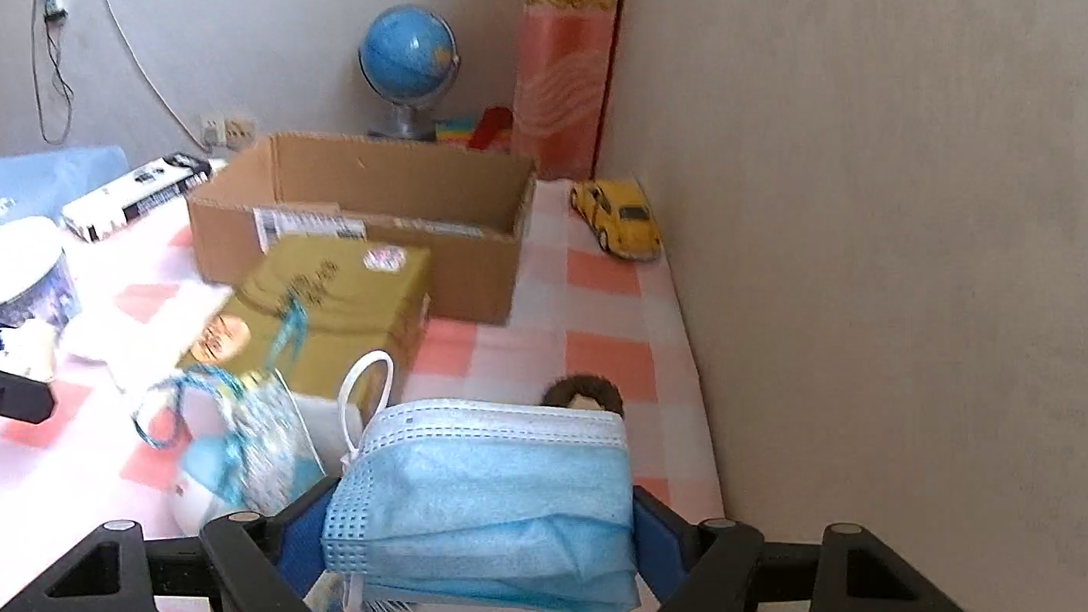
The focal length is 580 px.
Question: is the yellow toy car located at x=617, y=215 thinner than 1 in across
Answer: no

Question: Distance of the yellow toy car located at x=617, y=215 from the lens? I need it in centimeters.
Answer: Around 44.4 cm.

